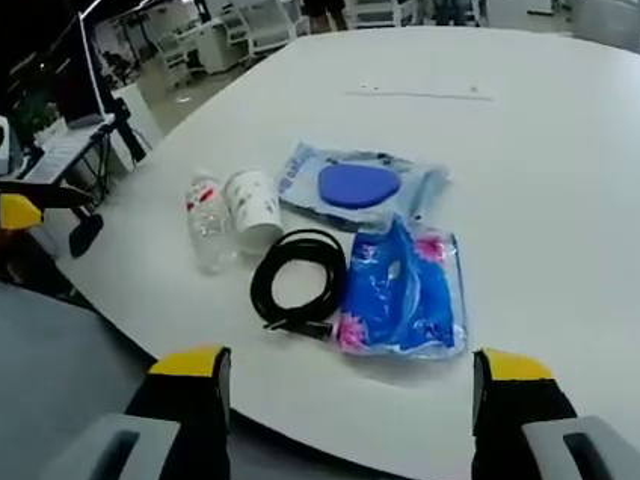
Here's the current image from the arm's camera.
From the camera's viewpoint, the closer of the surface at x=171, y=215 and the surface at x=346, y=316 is the surface at x=346, y=316.
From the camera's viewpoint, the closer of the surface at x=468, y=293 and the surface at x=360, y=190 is the surface at x=468, y=293.
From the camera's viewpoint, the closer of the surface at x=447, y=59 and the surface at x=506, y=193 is the surface at x=506, y=193.
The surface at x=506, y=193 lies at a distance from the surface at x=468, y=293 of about 15 centimetres.
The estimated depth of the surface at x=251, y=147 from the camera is 55 centimetres.
